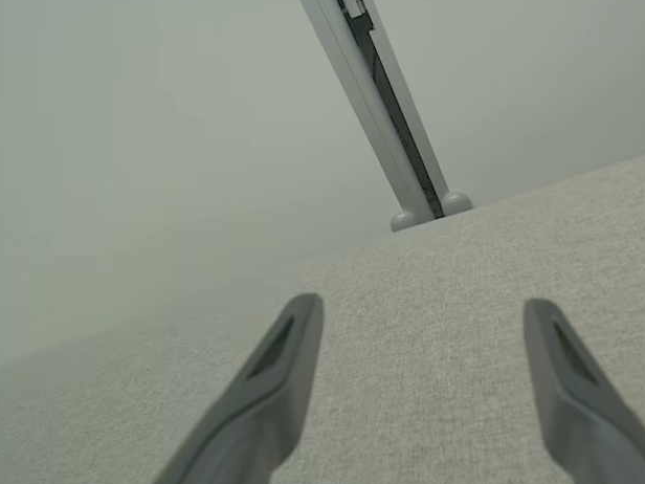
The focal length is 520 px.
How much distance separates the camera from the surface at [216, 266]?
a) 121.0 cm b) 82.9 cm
b
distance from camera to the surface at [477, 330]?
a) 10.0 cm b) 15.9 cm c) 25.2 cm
c
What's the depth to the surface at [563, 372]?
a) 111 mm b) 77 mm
b
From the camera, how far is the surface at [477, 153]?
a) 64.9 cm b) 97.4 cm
a
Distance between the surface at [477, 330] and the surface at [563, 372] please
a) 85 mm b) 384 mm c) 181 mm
c
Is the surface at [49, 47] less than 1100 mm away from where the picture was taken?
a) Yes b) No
a
